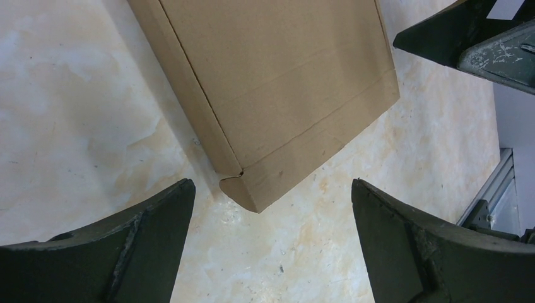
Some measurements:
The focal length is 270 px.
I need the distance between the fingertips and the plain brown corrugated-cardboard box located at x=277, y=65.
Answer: About 8.3 cm straight-line.
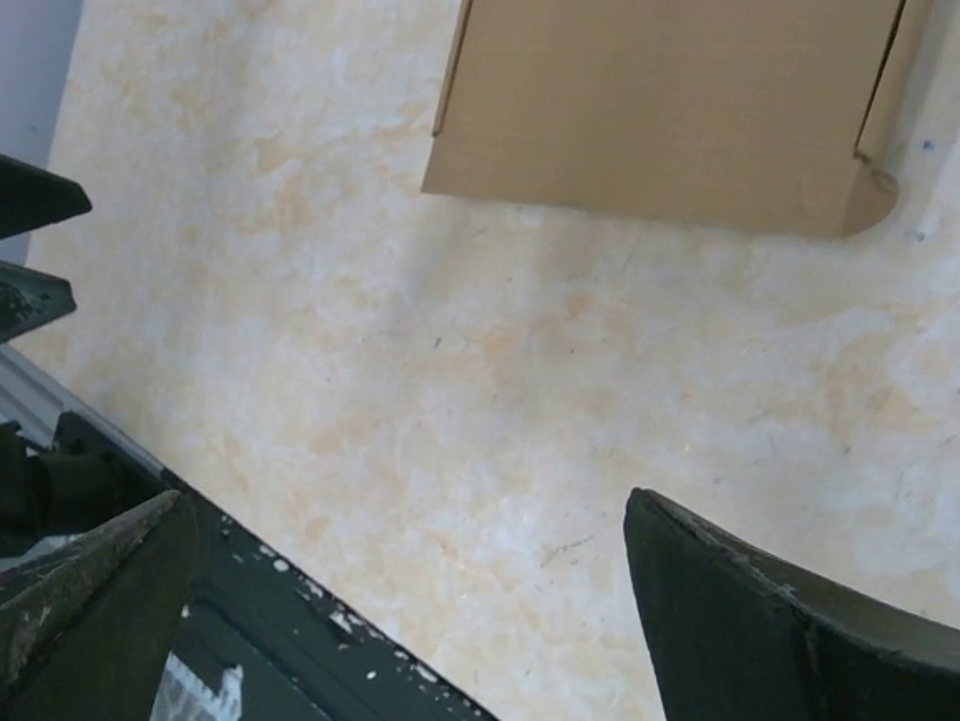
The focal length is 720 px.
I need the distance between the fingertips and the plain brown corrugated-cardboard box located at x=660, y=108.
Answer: About 22.6 cm straight-line.
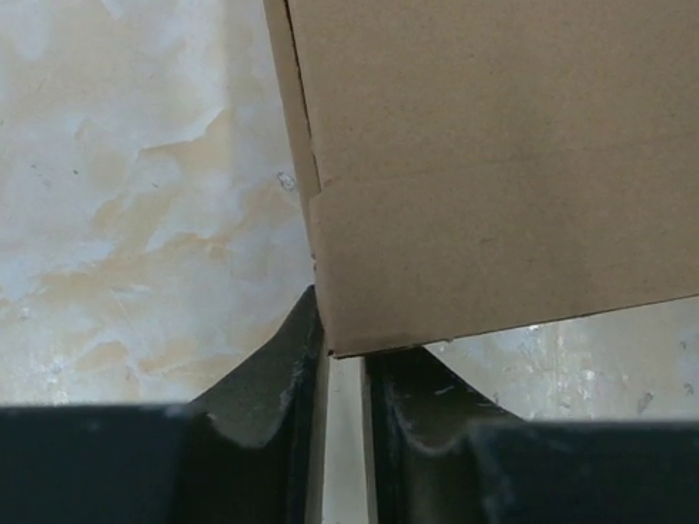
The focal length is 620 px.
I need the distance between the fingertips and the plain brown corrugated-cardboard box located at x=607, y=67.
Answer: About 7.7 cm straight-line.
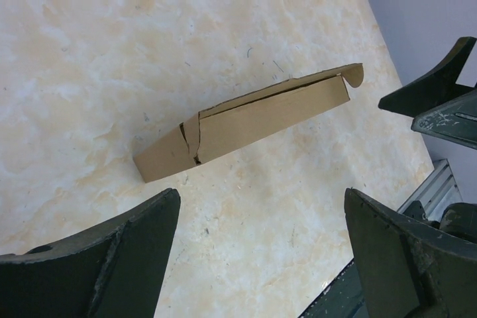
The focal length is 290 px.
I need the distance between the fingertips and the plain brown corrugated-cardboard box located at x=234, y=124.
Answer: About 8.4 cm straight-line.
